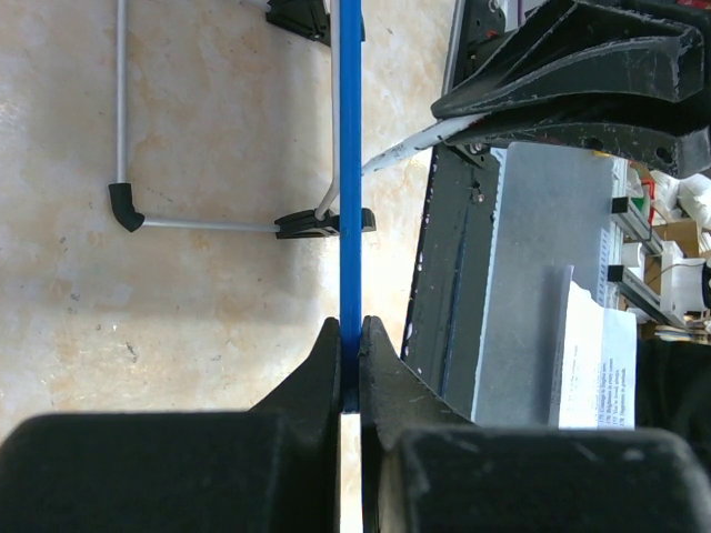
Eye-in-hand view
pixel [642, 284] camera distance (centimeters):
86.3
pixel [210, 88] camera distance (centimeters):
29.1
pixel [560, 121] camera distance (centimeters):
21.9
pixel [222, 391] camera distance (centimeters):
29.2
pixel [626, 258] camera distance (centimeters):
87.4
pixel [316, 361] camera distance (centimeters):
10.7
